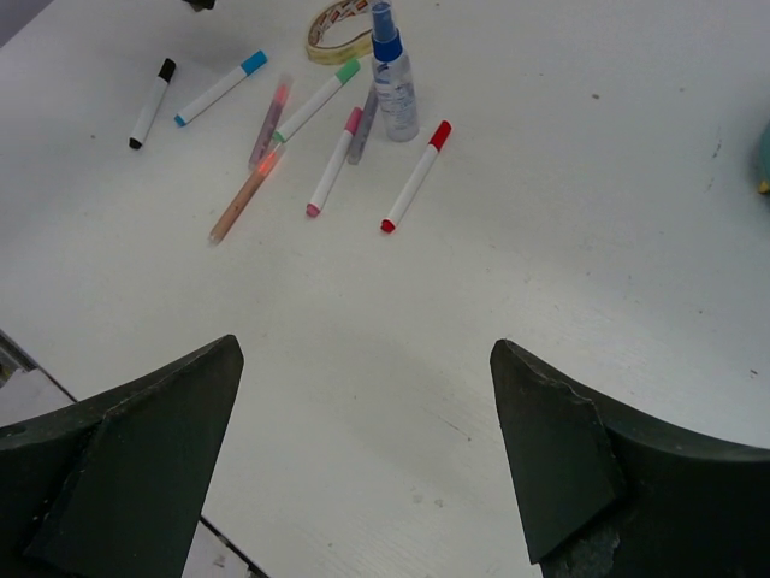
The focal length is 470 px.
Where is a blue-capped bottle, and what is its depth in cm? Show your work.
Position in the image: (391, 66)
Opposite edges: (373, 73), (411, 67)
Span in the image = √((411 - 373)² + (73 - 67)²) = 38 px
Physical span ≈ 3.1 cm
Distance from the camera = focal length · physical span / span in the image = 470 · 3.1 / 38 = 38.3 cm
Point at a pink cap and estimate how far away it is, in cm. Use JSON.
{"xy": [351, 127], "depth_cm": 45.5}
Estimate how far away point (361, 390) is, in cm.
36.5
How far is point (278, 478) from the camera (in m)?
0.35
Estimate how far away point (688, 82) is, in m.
0.42
